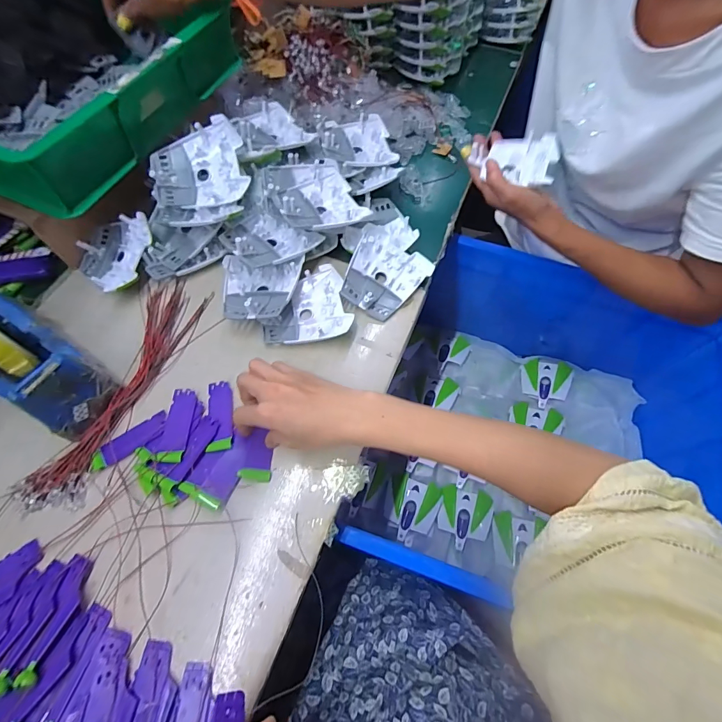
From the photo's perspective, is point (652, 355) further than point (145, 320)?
Yes

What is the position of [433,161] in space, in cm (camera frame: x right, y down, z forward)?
(11.6, -31.8, 61.0)

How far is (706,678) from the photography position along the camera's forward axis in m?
0.16

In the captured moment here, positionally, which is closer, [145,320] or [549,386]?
[145,320]

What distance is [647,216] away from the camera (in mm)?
491

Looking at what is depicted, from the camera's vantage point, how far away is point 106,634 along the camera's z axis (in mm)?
319

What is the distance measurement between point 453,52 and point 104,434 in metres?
0.81

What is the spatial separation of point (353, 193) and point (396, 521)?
501mm

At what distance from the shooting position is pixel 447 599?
18.98 inches

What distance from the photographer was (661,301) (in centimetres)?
47.9

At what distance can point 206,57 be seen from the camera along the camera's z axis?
50.4cm

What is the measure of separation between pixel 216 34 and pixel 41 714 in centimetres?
72.3

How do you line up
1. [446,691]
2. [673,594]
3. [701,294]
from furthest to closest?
[701,294], [446,691], [673,594]

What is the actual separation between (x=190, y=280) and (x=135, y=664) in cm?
39.9

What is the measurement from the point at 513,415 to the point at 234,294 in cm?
56.2

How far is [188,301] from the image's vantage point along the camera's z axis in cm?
48.3

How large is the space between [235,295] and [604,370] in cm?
69.4

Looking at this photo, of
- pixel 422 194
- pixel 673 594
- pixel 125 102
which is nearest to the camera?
pixel 673 594

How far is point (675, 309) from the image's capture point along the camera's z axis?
48.0cm

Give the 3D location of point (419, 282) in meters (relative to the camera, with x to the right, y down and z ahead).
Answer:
(0.075, -0.101, 0.489)

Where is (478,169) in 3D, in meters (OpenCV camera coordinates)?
(0.156, -0.255, 0.511)

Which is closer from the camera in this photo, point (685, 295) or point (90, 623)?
point (90, 623)

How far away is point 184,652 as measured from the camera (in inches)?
12.61
